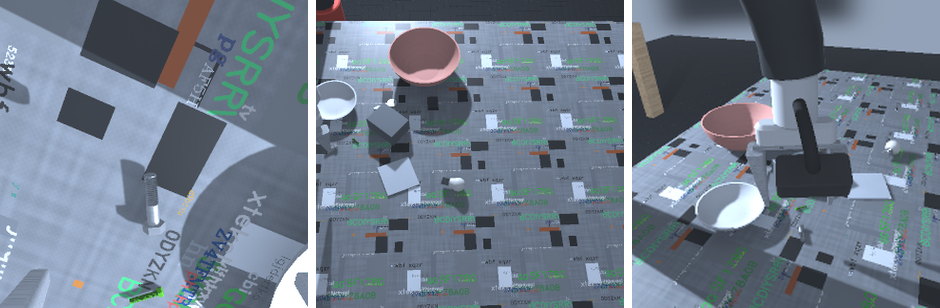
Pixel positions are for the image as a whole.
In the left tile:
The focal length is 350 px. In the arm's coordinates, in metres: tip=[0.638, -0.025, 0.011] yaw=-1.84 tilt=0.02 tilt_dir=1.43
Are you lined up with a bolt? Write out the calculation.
Bolt: pixel (152, 207)
Spot straight below the gripper: (160, 198)
Offset right in the picture ≈ -0.004 m
Offset up in the picture ≈ 0.000 m
Picture right, in the arm's axes = (cos(yaw), sin(yaw)) = (cos(-1.84), sin(-1.84)) = (-0.266, -0.964)
Picture up, in the arm's axes = (-sin(yaw), cos(yaw)) = (0.964, -0.266)
Move = offset right × picture right + offset up × picture up = -0.004 × (-0.266, -0.964) + 0.000 × (0.964, -0.266) = (0.001, 0.004) m
New position = tip + move = (0.638, -0.025) + (0.001, 0.004) = (0.639, -0.021) m
Length of the move = √(0.001² + 0.004²) = 0.004 m
Lined up (within 0.02 m)? 0.004 < 0.02, so yes
